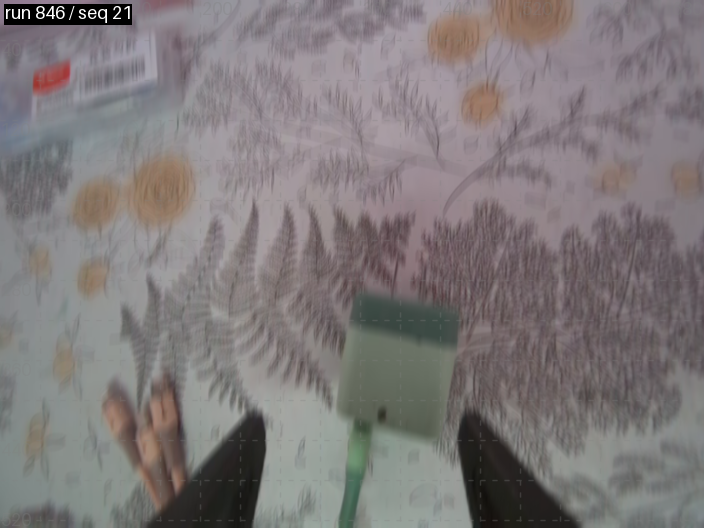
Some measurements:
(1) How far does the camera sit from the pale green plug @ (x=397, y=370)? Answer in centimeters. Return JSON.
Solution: {"answer_cm": 11.3}
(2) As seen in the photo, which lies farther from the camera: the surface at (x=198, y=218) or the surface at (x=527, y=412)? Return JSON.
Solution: {"answer": "surface at (x=198, y=218)"}
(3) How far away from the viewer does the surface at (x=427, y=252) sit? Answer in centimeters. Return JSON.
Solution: {"answer_cm": 14.3}
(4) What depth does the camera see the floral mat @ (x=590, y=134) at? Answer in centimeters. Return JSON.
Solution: {"answer_cm": 13.8}
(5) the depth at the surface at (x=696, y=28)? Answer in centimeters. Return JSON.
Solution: {"answer_cm": 13.8}
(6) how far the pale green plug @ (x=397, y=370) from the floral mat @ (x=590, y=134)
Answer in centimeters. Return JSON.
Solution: {"answer_cm": 13.6}
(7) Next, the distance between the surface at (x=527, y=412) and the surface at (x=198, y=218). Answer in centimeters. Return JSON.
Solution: {"answer_cm": 17.9}
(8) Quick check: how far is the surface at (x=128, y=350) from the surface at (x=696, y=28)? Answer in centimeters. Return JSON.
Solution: {"answer_cm": 31.5}
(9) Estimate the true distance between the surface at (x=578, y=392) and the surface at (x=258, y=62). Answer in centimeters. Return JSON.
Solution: {"answer_cm": 22.2}
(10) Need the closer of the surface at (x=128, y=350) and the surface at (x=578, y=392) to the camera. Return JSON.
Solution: {"answer": "surface at (x=578, y=392)"}
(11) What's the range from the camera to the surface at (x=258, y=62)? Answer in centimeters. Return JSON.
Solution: {"answer_cm": 17.5}
